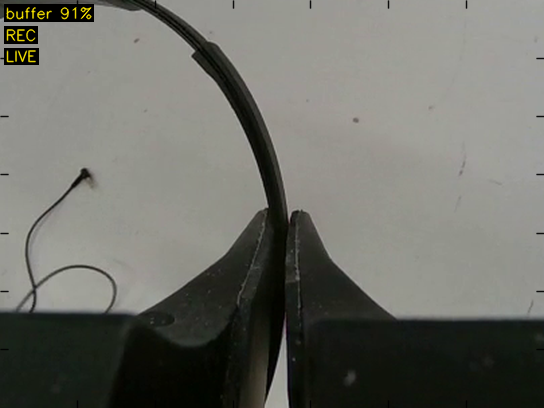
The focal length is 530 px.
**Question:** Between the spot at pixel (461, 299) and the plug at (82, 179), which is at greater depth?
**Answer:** plug at (82, 179)

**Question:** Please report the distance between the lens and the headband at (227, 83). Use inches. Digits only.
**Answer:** 4.9

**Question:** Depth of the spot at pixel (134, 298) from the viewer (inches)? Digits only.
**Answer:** 19.5

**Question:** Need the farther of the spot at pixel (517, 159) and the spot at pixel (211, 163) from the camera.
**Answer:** spot at pixel (211, 163)

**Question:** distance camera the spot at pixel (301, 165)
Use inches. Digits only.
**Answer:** 20.0

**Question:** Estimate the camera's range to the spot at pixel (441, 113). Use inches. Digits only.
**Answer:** 19.5

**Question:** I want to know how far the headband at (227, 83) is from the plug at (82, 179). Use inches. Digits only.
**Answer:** 18.7

